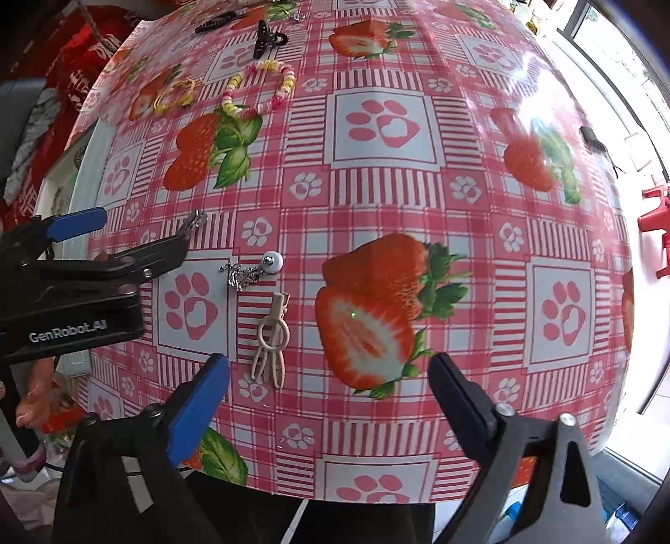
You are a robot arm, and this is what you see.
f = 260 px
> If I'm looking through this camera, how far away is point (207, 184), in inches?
6 in.
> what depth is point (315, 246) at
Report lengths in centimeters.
14 cm.
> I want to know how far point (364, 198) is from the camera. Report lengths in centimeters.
14 cm.
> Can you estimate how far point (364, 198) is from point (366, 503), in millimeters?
194 mm.
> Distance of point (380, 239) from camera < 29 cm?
Yes.
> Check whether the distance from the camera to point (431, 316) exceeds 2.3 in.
Yes.
